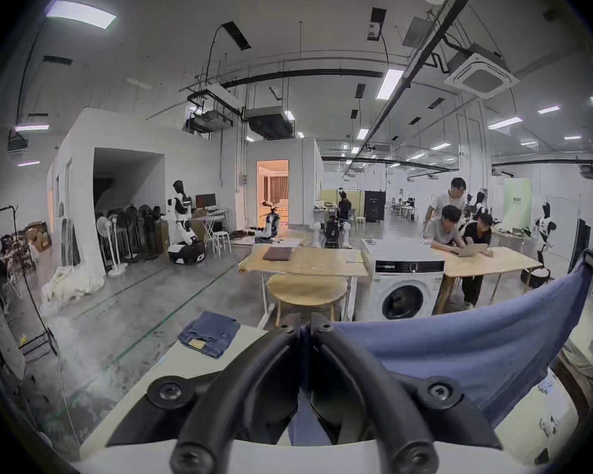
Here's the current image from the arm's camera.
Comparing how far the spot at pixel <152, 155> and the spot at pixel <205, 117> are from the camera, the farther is the spot at pixel <205, 117>.
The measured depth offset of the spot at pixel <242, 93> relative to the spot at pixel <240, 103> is 0.99 m.
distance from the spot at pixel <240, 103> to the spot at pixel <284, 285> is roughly 4.12 m
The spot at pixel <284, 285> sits 1.71 m from the camera.
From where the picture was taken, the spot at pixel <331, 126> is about 7.84 m away.
